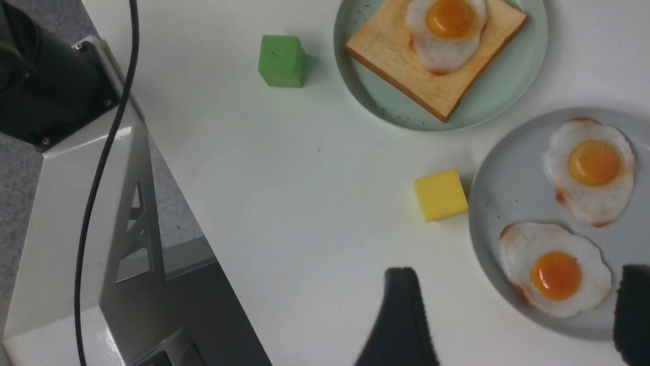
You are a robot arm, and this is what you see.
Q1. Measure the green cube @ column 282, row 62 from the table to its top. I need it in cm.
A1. 3.6

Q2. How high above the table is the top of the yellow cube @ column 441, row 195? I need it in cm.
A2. 3.6

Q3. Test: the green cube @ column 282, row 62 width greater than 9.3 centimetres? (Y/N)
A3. N.

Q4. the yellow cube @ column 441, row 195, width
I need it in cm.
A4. 3.6

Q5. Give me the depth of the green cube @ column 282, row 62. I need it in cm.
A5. 41.5

